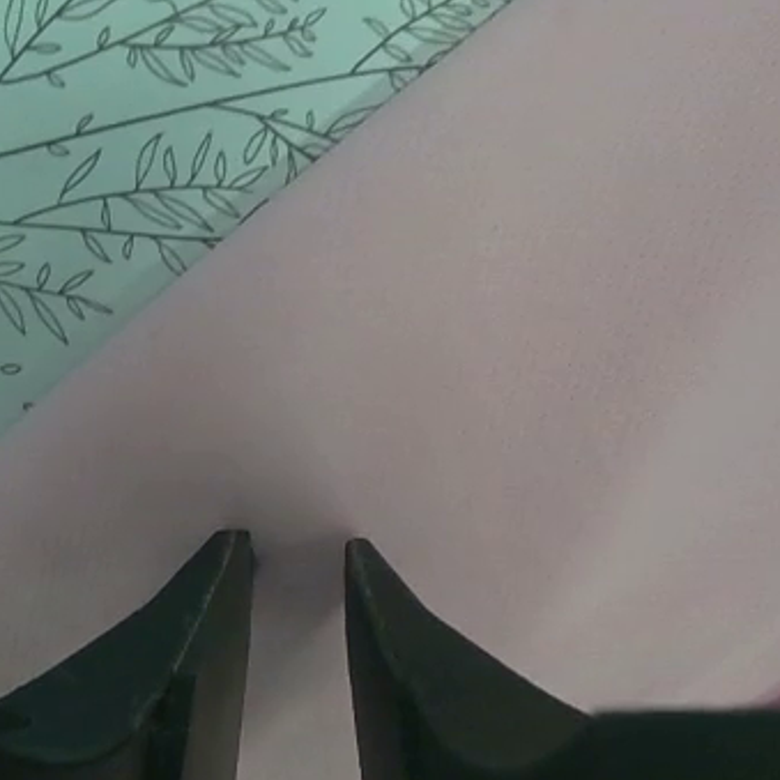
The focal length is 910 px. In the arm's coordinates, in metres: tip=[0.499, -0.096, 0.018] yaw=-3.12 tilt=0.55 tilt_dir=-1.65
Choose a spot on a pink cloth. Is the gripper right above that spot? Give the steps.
Pink cloth: pixel (652, 327)
Where the gripper would land: (290, 547)
Gap right in the picture: about 0.058 m
Gap up in the picture: about 0.037 m
Picture right, in the arm's axes = (cos(yaw), sin(yaw)) = (cos(-3.12), sin(-3.12)) = (-1.000, -0.022)
Picture up, in the arm's axes = (-sin(yaw), cos(yaw)) = (0.022, -1.000)
Move = gap right * picture right + gap up * picture up = 0.058 * (-1.000, -0.022) + 0.037 * (0.022, -1.000) = (-0.057, -0.038) m
Target = tip + move = (0.499, -0.096) + (-0.057, -0.038) = (0.442, -0.134) m
Distance to move = sqrt((-0.057)^2 + (-0.038)^2) = 0.069 m
Lined up (within 0.02 m)? 0.069 >= 0.02, so no
